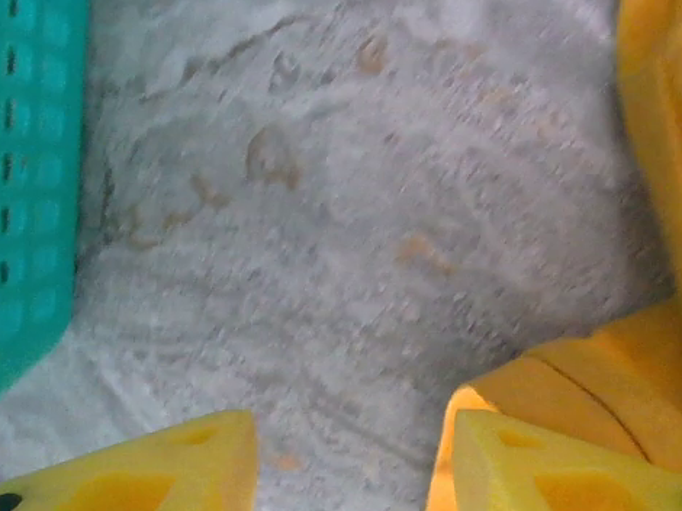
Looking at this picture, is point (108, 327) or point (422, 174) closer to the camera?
point (422, 174)

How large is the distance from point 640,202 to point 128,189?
12.3 centimetres

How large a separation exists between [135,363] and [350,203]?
2.87 inches

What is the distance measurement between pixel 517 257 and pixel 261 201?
0.202 feet

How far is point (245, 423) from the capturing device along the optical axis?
8.8 centimetres

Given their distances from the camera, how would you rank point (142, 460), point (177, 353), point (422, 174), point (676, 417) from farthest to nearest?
point (177, 353) → point (422, 174) → point (676, 417) → point (142, 460)

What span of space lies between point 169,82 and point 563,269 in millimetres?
105

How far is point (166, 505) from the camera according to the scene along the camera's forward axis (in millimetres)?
64

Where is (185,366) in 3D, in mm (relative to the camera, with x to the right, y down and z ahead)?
(-41, 29, 150)

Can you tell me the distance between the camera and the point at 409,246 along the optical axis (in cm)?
13.1

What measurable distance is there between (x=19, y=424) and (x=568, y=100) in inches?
6.69

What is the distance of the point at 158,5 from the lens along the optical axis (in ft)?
0.463

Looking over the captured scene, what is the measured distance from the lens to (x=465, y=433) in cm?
8.5

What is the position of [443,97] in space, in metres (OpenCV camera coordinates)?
(0.023, -0.035, 0.126)

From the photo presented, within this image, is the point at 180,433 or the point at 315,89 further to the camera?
the point at 315,89

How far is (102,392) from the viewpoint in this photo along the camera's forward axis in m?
0.157

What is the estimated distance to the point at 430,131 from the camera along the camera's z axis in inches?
5.01

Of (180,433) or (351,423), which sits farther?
(351,423)

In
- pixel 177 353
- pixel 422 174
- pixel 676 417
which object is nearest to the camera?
pixel 676 417

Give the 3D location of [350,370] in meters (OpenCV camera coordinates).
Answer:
(0.002, 0.028, 0.138)

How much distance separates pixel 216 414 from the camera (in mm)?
88

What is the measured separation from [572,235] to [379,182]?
0.044 m

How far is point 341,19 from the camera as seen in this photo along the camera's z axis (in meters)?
0.130
